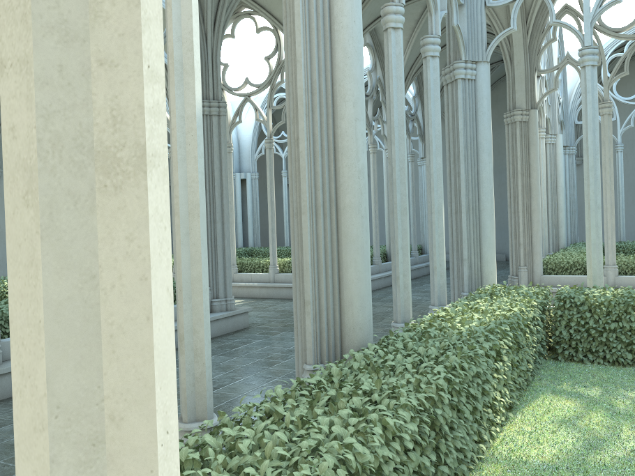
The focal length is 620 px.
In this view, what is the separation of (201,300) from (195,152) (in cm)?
80

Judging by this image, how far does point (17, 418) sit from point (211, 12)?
36.1ft

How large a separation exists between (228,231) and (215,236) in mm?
248

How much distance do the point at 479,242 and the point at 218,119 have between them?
199 inches

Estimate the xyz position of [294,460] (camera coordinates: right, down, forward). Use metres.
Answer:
(-0.09, 0.90, 2.51)

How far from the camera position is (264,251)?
25151mm

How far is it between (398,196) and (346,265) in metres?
1.83

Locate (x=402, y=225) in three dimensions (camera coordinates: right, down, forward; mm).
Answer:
(868, -129, 6318)

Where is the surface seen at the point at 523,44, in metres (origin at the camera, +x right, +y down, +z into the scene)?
(4.22, -3.99, 12.58)

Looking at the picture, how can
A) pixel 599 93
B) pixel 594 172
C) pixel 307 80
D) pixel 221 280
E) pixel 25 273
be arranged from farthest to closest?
pixel 599 93 > pixel 221 280 > pixel 594 172 > pixel 307 80 > pixel 25 273

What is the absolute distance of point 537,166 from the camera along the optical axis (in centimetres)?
1281

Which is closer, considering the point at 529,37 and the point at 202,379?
the point at 202,379

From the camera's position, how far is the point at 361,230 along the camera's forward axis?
4695 millimetres

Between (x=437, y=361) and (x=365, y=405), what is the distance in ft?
2.98

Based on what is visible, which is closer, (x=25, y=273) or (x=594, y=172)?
(x=25, y=273)

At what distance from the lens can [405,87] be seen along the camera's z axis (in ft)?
62.1

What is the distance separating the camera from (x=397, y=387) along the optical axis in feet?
11.4

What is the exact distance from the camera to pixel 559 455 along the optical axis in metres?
4.59

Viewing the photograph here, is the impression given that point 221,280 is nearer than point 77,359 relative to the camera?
No

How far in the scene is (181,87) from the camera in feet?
11.0

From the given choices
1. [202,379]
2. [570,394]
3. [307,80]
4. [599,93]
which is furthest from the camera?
[599,93]

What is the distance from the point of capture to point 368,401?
361cm

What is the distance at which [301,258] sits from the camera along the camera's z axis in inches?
186
